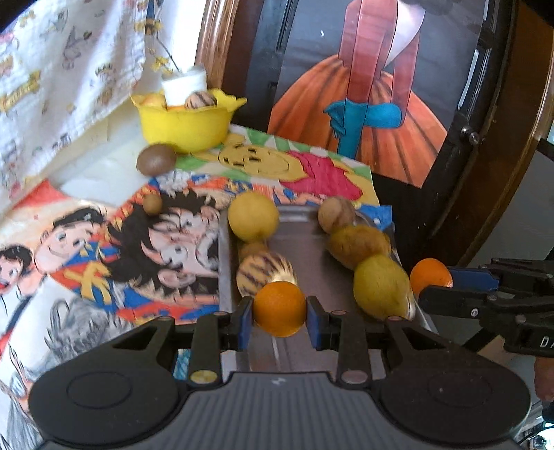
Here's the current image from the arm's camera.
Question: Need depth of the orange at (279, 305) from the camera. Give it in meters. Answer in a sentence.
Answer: The orange at (279, 305) sits about 0.134 meters away.

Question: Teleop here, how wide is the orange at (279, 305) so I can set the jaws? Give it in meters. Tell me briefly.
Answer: Best guess: 0.031 meters.

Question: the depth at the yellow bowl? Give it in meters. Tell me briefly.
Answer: 0.380 meters, roughly.

